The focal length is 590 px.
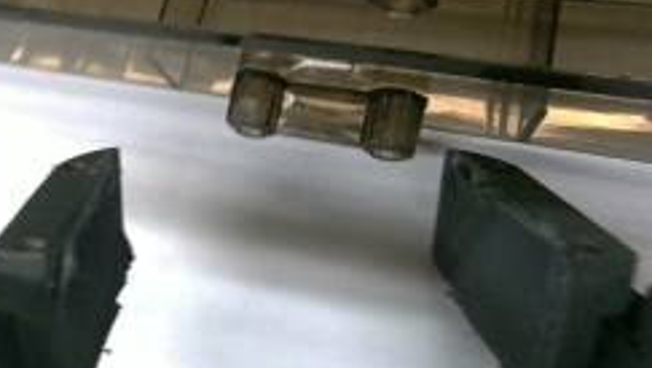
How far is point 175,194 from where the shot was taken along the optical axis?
0.128 metres

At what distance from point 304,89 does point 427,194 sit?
3.4 cm

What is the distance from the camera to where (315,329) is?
11.8 centimetres

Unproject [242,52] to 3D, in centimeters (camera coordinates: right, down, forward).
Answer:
(-1.6, -2.5, 11.0)

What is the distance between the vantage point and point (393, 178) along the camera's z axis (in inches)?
4.87

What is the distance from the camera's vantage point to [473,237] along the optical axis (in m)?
0.089

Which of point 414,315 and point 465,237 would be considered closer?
point 465,237

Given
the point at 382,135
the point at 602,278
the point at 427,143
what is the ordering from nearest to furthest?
the point at 602,278, the point at 382,135, the point at 427,143

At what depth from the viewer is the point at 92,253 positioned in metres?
0.074

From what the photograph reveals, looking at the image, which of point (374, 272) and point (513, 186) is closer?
point (513, 186)

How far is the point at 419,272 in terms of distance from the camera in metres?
0.119

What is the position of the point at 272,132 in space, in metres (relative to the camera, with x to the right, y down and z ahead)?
(-0.010, -0.009, 0.107)

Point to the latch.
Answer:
[323,108]

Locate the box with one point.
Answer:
(68, 38)

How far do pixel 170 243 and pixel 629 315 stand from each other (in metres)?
0.086

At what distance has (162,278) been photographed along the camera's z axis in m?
0.124

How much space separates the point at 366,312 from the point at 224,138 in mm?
48

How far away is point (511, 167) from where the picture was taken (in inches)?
3.67
